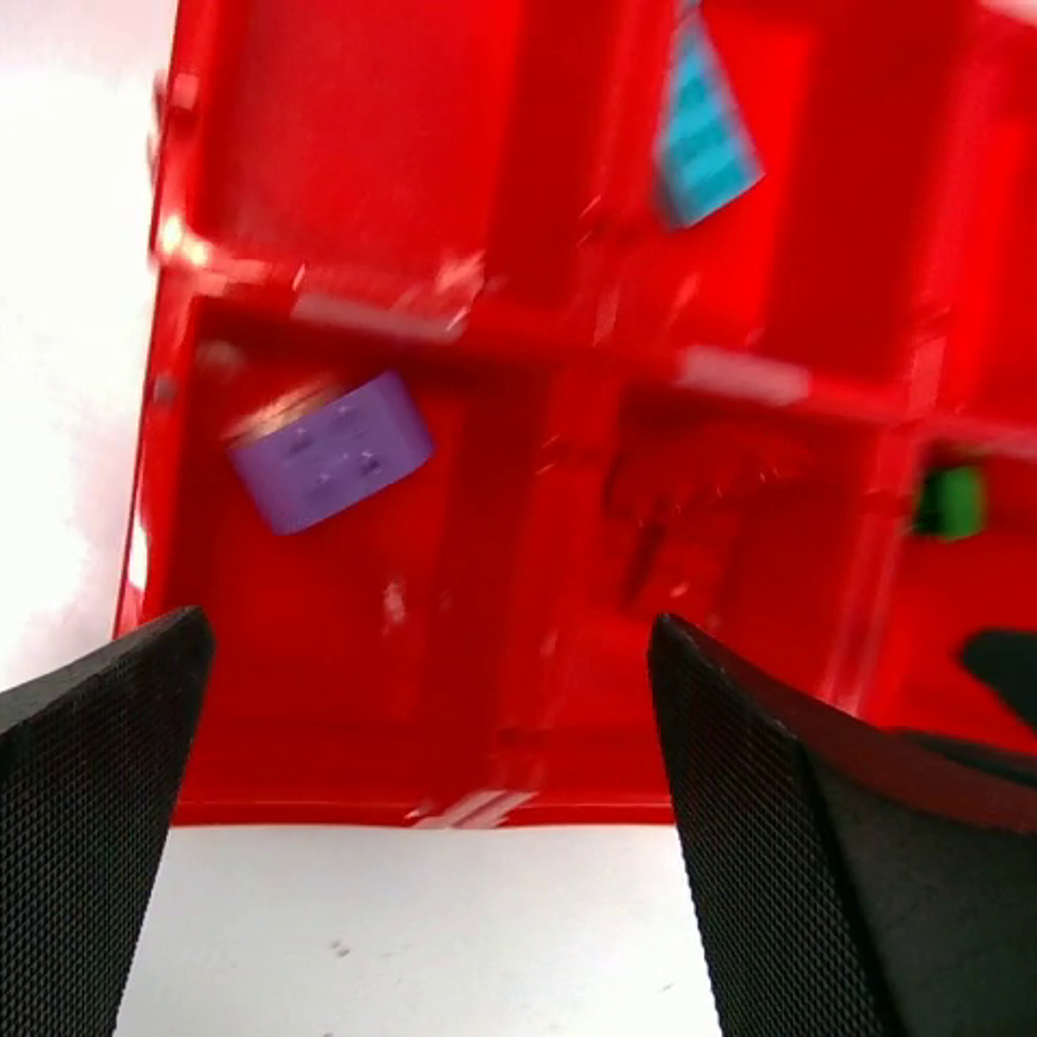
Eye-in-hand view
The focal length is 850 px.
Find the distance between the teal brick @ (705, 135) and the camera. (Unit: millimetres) 298 millimetres.
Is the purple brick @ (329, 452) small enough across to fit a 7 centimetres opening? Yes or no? Yes.
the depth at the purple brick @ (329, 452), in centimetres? 26.7 centimetres.
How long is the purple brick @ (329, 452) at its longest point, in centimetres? 6.0 centimetres.
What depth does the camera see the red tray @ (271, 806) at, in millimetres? 276 millimetres.
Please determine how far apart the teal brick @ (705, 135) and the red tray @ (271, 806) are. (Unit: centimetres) 27.5 centimetres.
